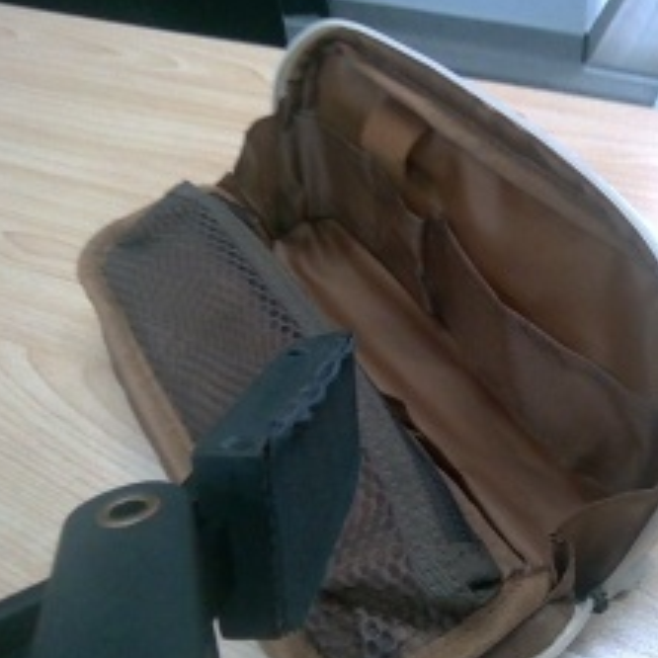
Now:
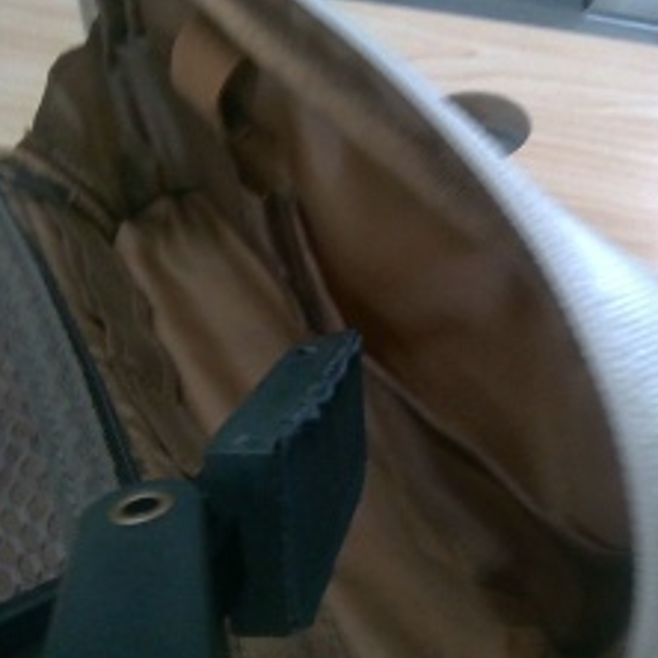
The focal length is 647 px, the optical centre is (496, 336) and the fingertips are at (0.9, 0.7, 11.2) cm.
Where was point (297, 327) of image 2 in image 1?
[419, 313]
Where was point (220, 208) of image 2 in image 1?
[350, 230]
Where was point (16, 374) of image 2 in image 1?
[285, 323]
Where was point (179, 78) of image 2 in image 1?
[371, 140]
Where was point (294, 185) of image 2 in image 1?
[446, 210]
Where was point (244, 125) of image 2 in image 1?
[414, 171]
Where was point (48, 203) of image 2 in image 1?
[247, 225]
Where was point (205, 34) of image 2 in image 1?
[396, 111]
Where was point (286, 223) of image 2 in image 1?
[433, 237]
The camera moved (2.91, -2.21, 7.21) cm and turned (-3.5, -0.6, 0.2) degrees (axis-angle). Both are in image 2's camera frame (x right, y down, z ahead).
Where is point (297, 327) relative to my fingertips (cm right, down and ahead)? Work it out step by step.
In image 1: (419, 313)
Lens distortion: small
Without the rotation = (419, 313) rotated by (3.5, 0.6, -0.2) degrees = (425, 274)
Parallax in x = 425 - 297 = 128 px
Pixels from centre = 425 - 496 = -71 px
Depth = (focal length * move right - pixels from centre * move ahead) / parallax = (647 * 2.91 - (-71) * 7.21) / 128 = (1882.77 - (-511.91)) / 128 = 2394.68 / 128 = 18.7 cm
Right of the camera = (x - centre x) * depth / focal length = (297 - 496) * 18.7 / 647 = -5.8 cm
Down from the camera = (y - centre y) * depth / focal length = (327 - 336) * 18.7 / 647 = -0.3 cm
Offset = (right, down, depth) - fingertips = (-5.8, -0.3, 18.7) - (0.9, 0.7, 11.2) = (-6.7, -1.0, 7.5) cm
Between the fingers? no
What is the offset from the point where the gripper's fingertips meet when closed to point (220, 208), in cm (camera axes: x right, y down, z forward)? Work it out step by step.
In image 1: (350, 230)
Lens distortion: small
Without the rotation = (350, 230) rotated by (3.5, 0.6, -0.2) degrees = (355, 190)
Parallax in x = 355 - 220 = 135 px
Pixels from centre = 355 - 496 = -141 px
Depth = (focal length * move right - pixels from centre * move ahead) / parallax = (647 * 2.91 - (-141) * 7.21) / 135 = (1882.77 - (-1016.61)) / 135 = 2899.38 / 135 = 21.5 cm
Right of the camera = (x - centre x) * depth / focal length = (220 - 496) * 21.5 / 647 = -9.2 cm
Down from the camera = (y - centre y) * depth / focal length = (208 - 336) * 21.5 / 647 = -4.3 cm
Offset = (right, down, depth) - fingertips = (-9.2, -4.3, 21.5) - (0.9, 0.7, 11.2) = (-10.1, -5.0, 10.3) cm
Between the fingers? no
